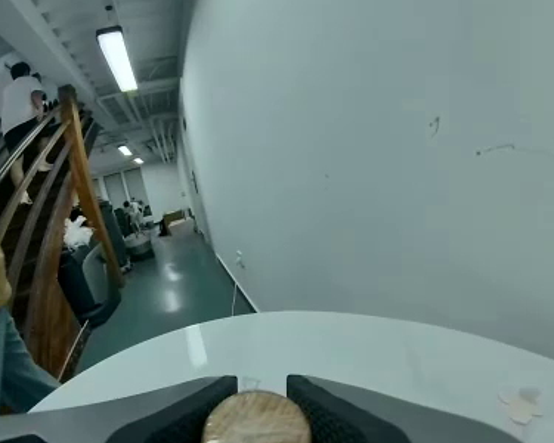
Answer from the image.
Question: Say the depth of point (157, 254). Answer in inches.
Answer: approx. 134.6 inches

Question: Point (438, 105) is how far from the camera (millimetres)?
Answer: approx. 253 millimetres

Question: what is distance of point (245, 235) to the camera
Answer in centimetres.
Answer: approx. 126.4 centimetres

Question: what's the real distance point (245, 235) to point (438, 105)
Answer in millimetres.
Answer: approx. 1106 millimetres

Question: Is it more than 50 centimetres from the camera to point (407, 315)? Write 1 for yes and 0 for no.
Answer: 0

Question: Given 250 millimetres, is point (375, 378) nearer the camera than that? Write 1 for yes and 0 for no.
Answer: 1

